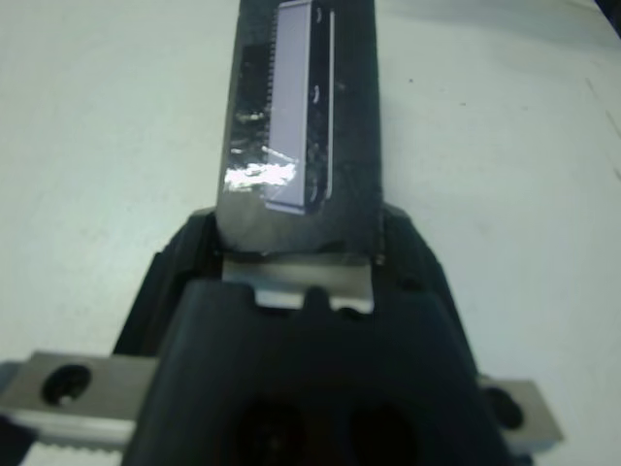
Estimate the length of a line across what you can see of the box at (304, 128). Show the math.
Physical size ≈ 5.3 cm
Opposite edges: (225, 128), (378, 128)
Apparent size = 378 - 225 = 153 px
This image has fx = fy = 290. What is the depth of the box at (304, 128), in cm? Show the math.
Depth = focal length × physical size / apparent size = 290 × 5.3 / 153 = 10.0 cm
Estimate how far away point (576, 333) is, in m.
0.099
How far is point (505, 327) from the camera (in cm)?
10.0
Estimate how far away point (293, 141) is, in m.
0.097
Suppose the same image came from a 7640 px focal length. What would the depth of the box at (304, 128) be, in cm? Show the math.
Depth = focal length × physical size / apparent size = 7640 × 5.3 / 153 = 264.7 cm
